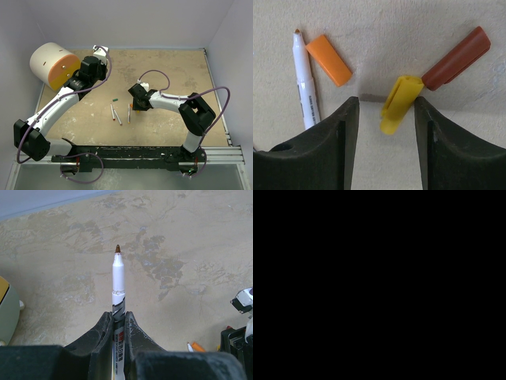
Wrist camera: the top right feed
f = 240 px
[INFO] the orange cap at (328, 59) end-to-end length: 3 centimeters
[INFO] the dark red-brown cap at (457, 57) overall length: 4 centimeters
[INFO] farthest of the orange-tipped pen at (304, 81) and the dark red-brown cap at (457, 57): the orange-tipped pen
